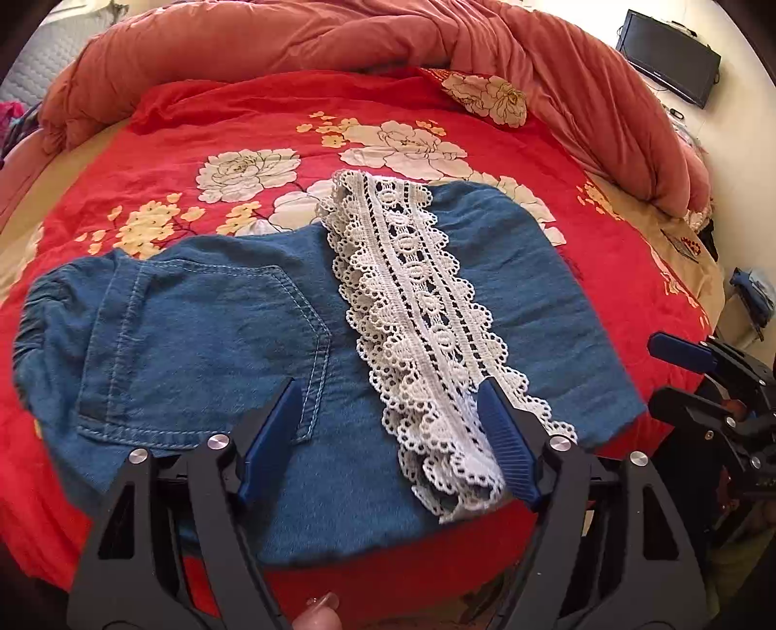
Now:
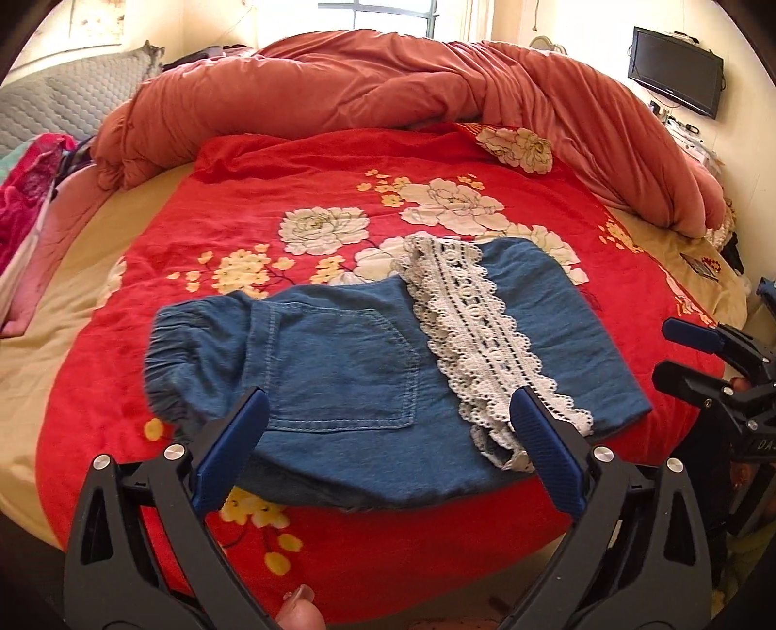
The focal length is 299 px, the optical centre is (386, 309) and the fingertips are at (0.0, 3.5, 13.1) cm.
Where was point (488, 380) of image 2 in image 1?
[426, 378]
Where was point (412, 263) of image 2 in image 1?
[336, 206]
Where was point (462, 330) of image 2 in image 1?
[393, 298]
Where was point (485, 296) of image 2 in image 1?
[433, 250]
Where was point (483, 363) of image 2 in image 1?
[421, 351]
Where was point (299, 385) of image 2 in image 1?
[156, 377]
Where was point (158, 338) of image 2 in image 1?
[25, 317]
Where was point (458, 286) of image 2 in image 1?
[394, 236]
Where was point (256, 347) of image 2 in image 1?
[107, 324]
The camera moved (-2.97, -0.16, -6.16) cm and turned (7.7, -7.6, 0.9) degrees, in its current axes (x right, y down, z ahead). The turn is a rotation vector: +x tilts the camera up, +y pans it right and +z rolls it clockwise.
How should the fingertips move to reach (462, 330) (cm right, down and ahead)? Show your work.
Match in image 1: (393, 298)
Lens distortion: small
Corrected for the turn = (393, 298) rotated by (-7.7, 7.6, -0.9) degrees = (433, 338)
Disparity in x = 433 - 462 = -29 px
Pixels from centre = 433 - 386 = 47 px
Depth = (focal length * move right - pixels from centre * move ahead) / disparity = (299 * (-2.97) - 47 * (-6.16)) / (-29) = (-888.03 - (-289.52)) / (-29) = -598.51 / (-29) = 20.6 cm
Right of the camera = (x - centre x) * depth / focal length = (462 - 386) * 20.6 / 299 = 5.2 cm
Down from the camera = (y - centre y) * depth / focal length = (330 - 309) * 20.6 / 299 = 1.4 cm
From the fingertips = (right, down, depth) - fingertips = (5.2, 1.4, 20.6) - (0.0, 3.5, 13.1) = (5.2, -2.1, 7.5) cm
If I closed now, would that point be between the fingertips? no
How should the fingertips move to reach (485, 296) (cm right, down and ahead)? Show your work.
Match in image 1: (433, 250)
Lens distortion: too large to triangulate
Depth ~ 23.3 cm
Right of the camera ~ 8.0 cm
Down from the camera ~ -1.0 cm
From the fingertips = (right, down, depth) - fingertips = (8.0, -1.0, 23.3) - (0.0, 3.5, 13.1) = (8.0, -4.5, 10.2) cm
If I closed now, would that point be between the fingertips? no
